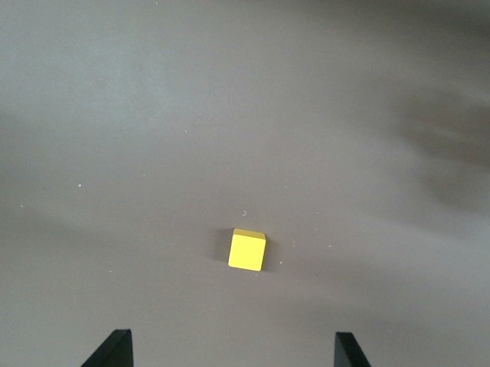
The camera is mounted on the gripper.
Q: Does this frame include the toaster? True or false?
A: False.
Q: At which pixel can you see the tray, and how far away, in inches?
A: Not visible.
